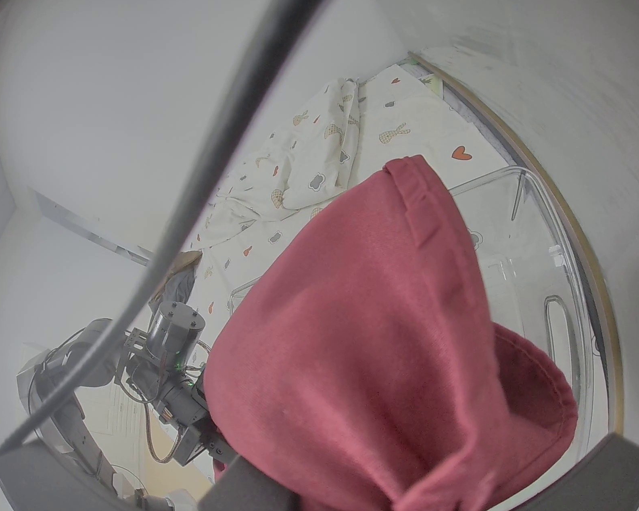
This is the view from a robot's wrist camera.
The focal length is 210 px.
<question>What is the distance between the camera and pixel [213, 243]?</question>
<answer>0.913 m</answer>
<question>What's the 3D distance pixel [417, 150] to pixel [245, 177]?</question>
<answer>0.756 m</answer>
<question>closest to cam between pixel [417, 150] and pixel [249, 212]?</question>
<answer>Pixel [417, 150]</answer>
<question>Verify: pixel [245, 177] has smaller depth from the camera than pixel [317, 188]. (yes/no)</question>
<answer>No</answer>
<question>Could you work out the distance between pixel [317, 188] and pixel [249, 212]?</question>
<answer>0.300 m</answer>
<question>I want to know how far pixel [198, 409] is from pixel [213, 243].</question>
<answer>0.845 m</answer>
